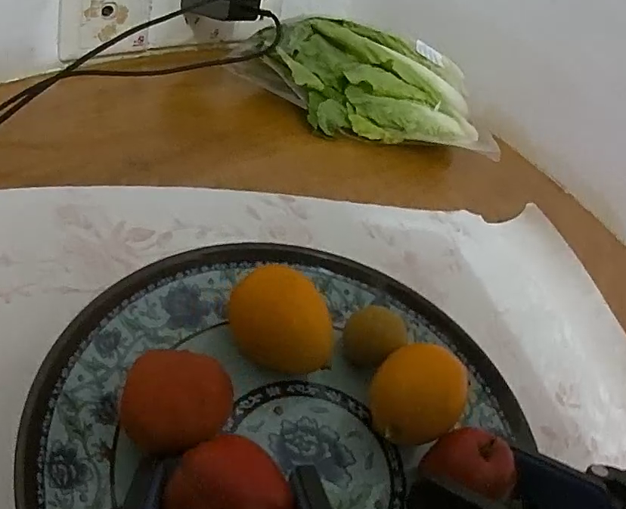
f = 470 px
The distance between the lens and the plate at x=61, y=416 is 10.9 centimeters.
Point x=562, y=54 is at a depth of 46.3 centimeters.
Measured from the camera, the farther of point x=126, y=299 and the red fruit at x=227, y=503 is point x=126, y=299.
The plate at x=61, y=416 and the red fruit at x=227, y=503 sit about 5.7 centimeters from each other.
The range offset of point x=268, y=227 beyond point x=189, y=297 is 6.9 centimeters.
